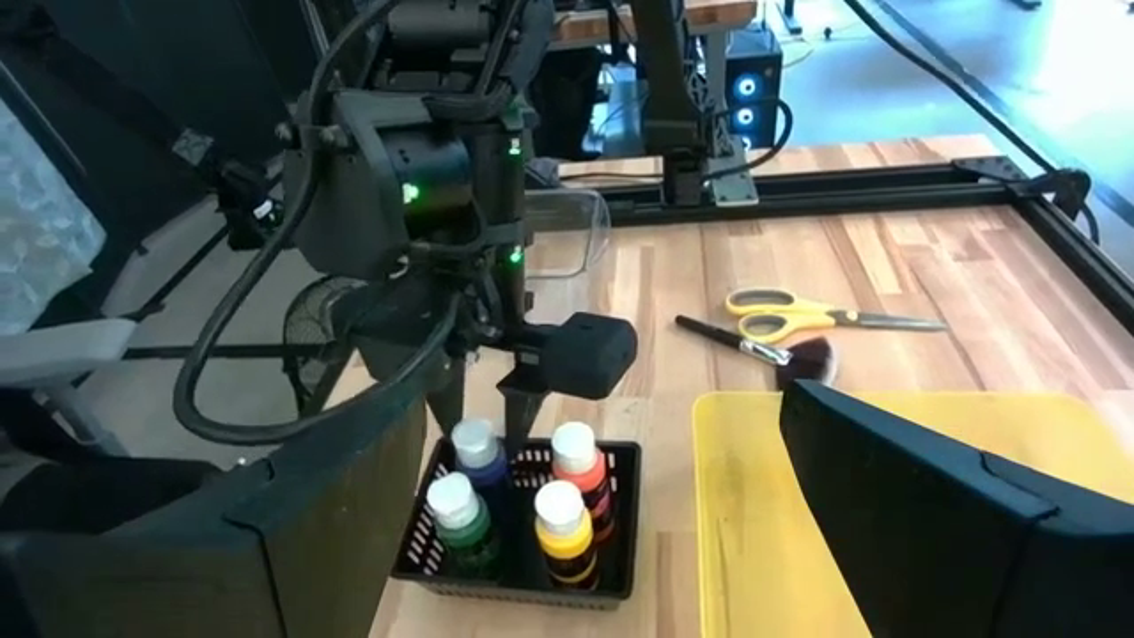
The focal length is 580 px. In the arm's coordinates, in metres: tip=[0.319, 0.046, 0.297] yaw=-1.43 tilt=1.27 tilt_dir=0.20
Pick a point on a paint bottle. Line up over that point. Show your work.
Paint bottle: pixel (576, 458)
Where the gripper would land: below the picture
Offset right in the picture ≈ -0.043 m
Offset up in the picture ≈ 0.155 m
Picture right, in the arm's axes = (cos(yaw), sin(yaw)) = (cos(-1.43), sin(-1.43)) = (0.140, -0.990)
Picture up, in the arm's axes = (-sin(yaw), cos(yaw)) = (0.990, 0.140)
Move = offset right · picture right + offset up · picture up = -0.043 · (0.140, -0.990) + 0.155 · (0.990, 0.140) = (0.147, 0.064) m
New position = tip + move = (0.319, 0.046) + (0.147, 0.064) = (0.466, 0.110) m
Distance to move = √(0.147² + 0.064²) = 0.160 m
Lined up before moving (within 0.02 m)? 0.160 ≥ 0.02, so no
